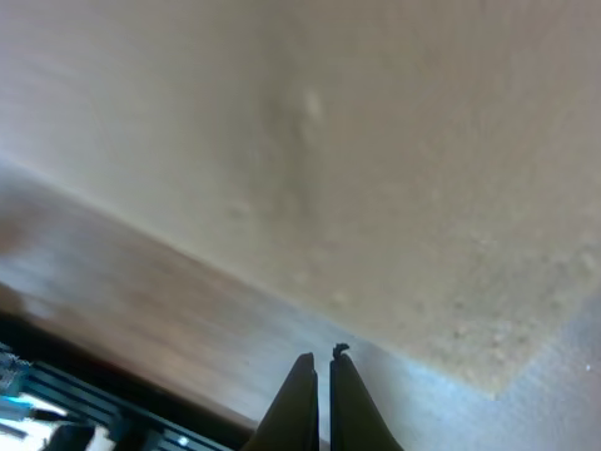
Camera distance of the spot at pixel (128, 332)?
13 inches.
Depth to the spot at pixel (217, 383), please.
14 inches.
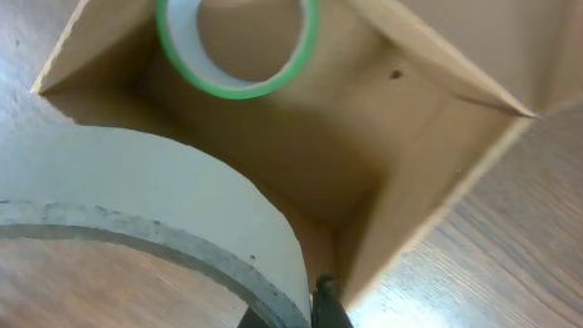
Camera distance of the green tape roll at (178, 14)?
9 inches.
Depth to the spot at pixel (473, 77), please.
7 inches.
